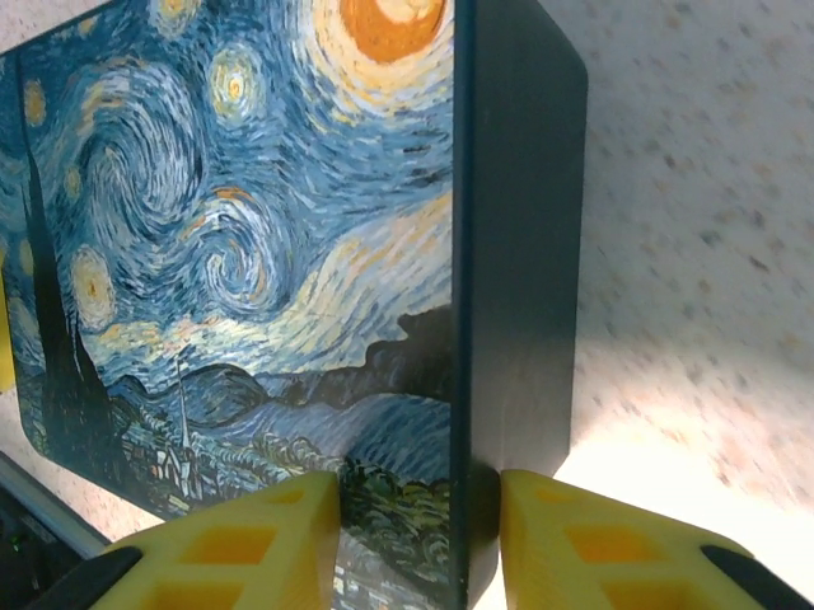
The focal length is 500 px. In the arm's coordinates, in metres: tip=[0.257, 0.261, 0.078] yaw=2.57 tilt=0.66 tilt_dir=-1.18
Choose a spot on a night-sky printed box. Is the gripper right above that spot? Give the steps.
Night-sky printed box: at (272, 280)
Where the gripper would land: (416, 494)
Offset right in the picture ≈ -0.027 m
Offset up in the picture ≈ 0.040 m
Picture right, in the arm's axes = (cos(yaw), sin(yaw)) = (cos(2.57), sin(2.57)) = (-0.841, 0.541)
Picture up, in the arm's axes = (-sin(yaw), cos(yaw)) = (-0.541, -0.841)
Move = offset right · picture right + offset up · picture up = -0.027 · (-0.841, 0.541) + 0.040 · (-0.541, -0.841) = (0.001, -0.048) m
Target = tip + move = (0.257, 0.261) + (0.001, -0.048) = (0.258, 0.213) m
Length of the move = √(0.001² + (-0.048)²) = 0.048 m
Lined up (within 0.02 m)? 0.048 ≥ 0.02, so no
